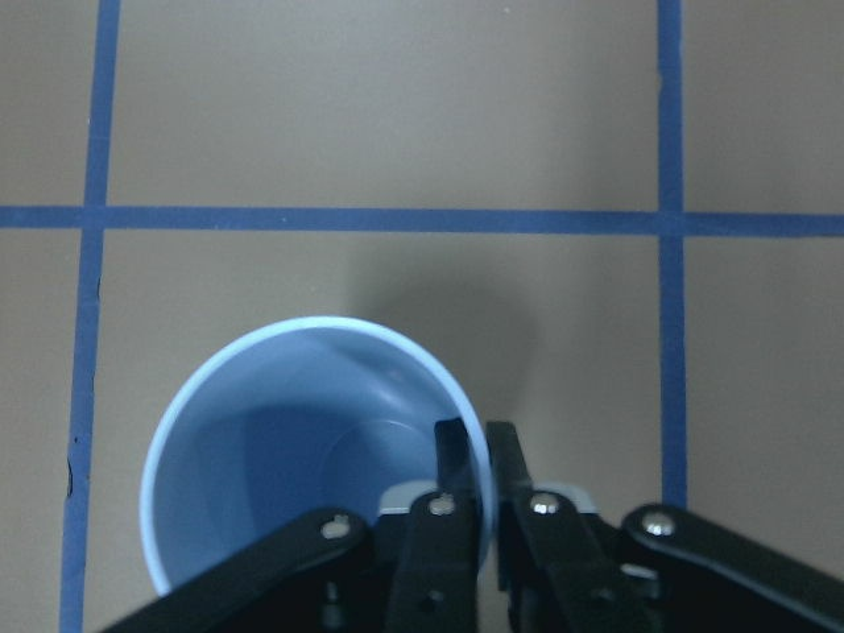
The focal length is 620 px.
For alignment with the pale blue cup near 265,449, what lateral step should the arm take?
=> Left by 6.3 centimeters
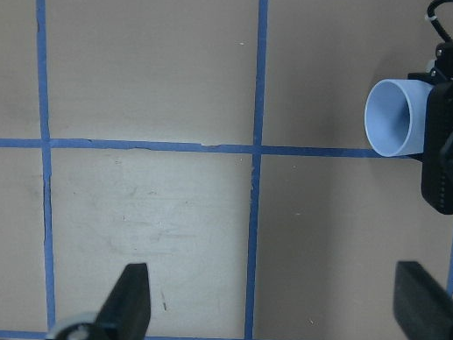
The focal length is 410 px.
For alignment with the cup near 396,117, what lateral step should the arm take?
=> Right by 14.1 centimeters
